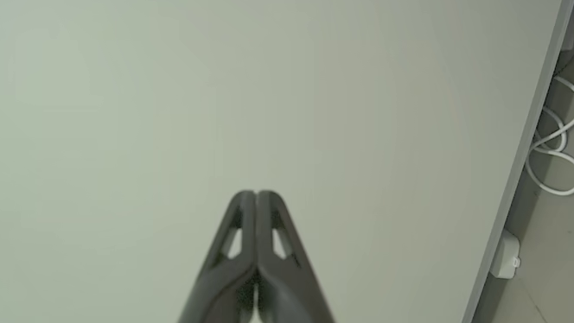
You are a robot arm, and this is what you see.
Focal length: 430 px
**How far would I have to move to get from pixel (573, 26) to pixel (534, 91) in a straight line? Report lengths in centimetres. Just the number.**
11.5

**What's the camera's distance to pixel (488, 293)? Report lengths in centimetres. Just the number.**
101.2

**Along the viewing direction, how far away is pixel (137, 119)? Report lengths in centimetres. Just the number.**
72.9

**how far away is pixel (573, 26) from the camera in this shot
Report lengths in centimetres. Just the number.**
70.7

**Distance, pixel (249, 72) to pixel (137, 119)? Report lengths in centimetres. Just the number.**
21.2

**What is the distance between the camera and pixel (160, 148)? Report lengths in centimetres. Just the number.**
75.5

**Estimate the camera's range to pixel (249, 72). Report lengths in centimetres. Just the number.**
70.2

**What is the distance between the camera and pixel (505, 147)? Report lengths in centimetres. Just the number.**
77.6

